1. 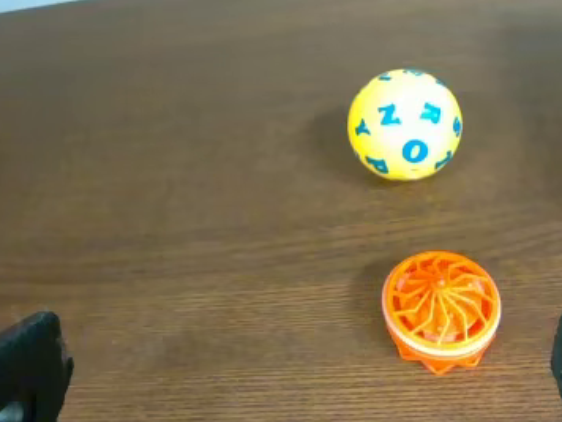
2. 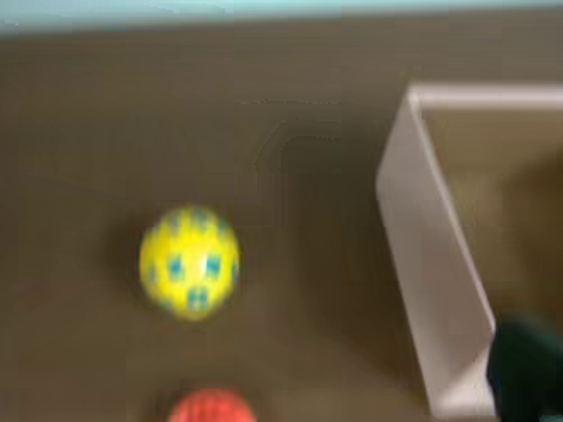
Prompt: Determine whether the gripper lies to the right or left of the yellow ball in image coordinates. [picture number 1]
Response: left

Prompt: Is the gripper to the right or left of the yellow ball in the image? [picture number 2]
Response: right

